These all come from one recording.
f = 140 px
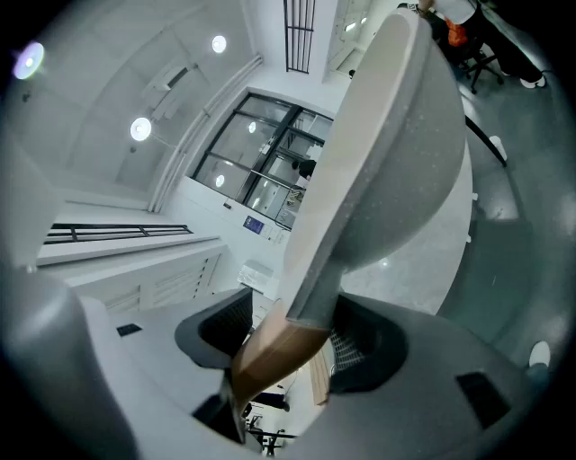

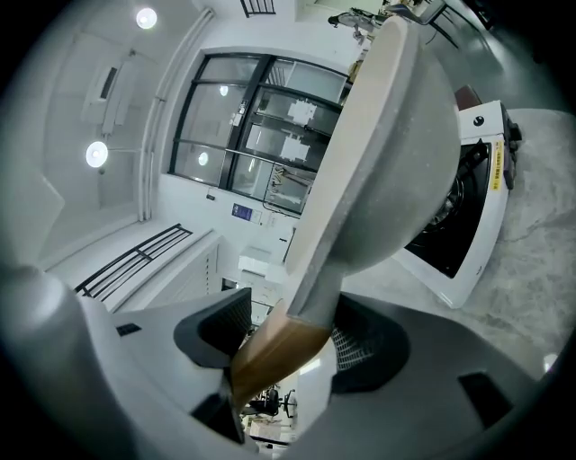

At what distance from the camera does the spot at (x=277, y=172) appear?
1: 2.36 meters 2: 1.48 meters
1
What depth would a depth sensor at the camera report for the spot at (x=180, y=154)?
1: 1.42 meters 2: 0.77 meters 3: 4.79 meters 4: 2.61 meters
4
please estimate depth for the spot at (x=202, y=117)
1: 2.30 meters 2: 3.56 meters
1
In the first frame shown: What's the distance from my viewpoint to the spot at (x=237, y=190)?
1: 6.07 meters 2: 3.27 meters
2
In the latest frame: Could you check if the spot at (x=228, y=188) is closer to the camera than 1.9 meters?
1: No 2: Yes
1
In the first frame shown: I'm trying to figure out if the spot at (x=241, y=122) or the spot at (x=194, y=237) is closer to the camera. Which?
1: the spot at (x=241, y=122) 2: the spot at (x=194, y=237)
2
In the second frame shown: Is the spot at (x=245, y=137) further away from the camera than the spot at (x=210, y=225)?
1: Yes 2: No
2
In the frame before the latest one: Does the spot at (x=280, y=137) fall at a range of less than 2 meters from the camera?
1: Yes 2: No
2
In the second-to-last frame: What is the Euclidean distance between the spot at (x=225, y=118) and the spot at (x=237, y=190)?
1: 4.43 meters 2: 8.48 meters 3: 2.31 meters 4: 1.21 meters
3
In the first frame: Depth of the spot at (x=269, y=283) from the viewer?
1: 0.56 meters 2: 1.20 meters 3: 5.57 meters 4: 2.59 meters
4
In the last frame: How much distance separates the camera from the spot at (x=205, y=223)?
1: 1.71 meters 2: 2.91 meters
2
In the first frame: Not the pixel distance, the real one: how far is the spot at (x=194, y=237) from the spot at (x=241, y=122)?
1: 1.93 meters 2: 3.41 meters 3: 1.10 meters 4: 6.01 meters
2
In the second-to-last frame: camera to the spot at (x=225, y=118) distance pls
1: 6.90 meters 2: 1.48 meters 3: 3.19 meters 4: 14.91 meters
3
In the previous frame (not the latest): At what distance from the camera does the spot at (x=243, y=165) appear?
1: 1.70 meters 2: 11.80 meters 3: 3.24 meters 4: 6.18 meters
3
